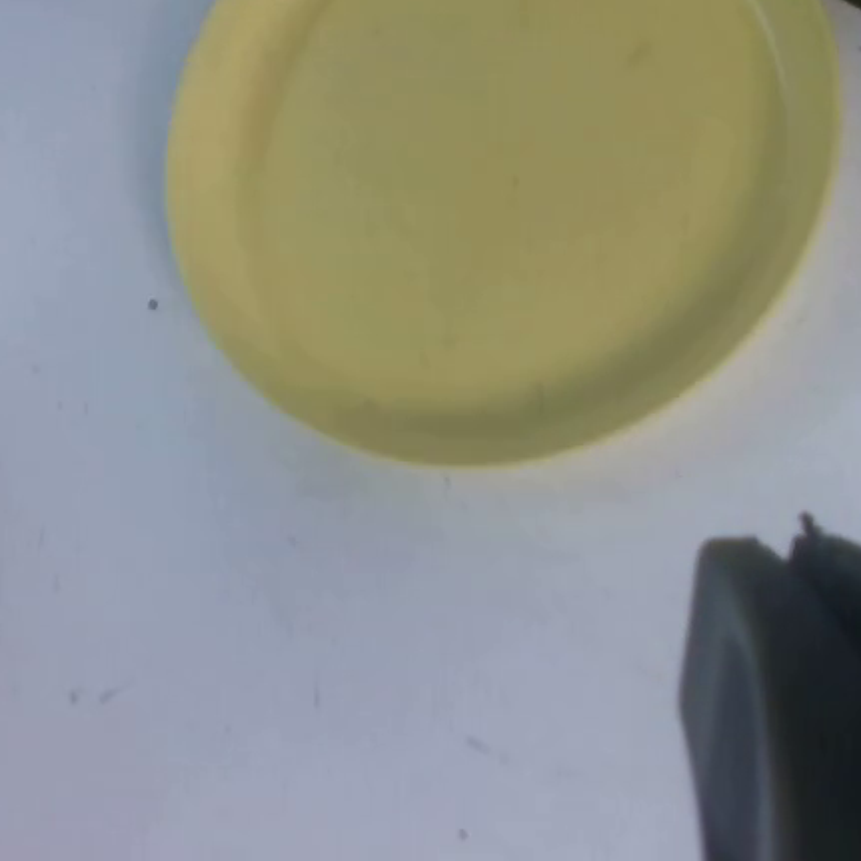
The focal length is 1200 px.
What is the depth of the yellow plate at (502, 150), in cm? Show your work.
Real size ≈ 20.2 cm
Edges: (168, 182), (828, 182)
Apparent size = 828 - 168 = 660 px
Distance = focal length × real size / apparent size = 1200 × 20.2 / 660 = 36.7 cm
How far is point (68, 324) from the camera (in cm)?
41.2
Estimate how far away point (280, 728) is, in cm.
35.9
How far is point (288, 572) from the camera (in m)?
0.368
